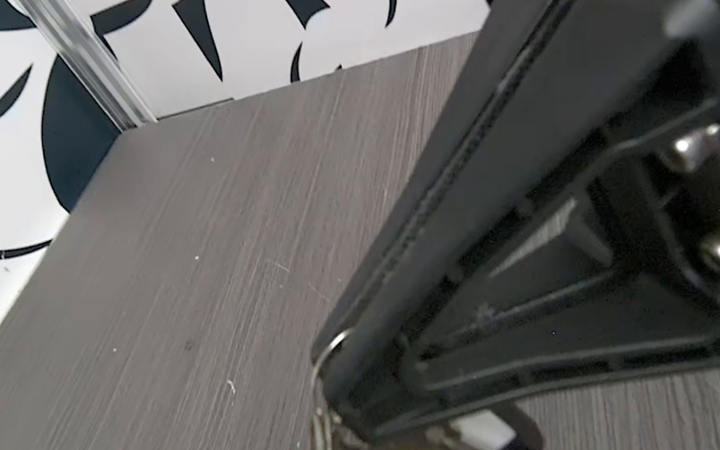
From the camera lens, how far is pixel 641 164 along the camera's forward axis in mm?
96

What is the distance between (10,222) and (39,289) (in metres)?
0.10

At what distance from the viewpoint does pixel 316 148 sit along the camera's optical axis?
55.4cm

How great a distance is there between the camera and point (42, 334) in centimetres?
54.2

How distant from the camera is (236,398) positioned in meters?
0.41

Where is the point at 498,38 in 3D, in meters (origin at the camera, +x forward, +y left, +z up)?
(0.111, -0.026, 0.033)

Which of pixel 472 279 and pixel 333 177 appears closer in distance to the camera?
pixel 472 279

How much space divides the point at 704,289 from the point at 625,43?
4.3 cm

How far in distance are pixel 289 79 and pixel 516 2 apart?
657 mm

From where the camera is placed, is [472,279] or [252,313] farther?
[252,313]

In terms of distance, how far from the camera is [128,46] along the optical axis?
29.21 inches

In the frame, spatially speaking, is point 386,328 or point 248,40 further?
point 248,40

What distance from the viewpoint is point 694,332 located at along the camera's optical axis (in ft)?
0.35

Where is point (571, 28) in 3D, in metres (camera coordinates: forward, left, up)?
(0.094, -0.033, 0.029)

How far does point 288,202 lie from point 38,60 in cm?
41.9

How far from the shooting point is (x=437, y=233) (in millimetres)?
100

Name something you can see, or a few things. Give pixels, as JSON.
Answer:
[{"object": "black tag", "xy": [489, 434]}]

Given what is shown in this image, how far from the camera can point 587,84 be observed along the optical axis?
8.8 cm
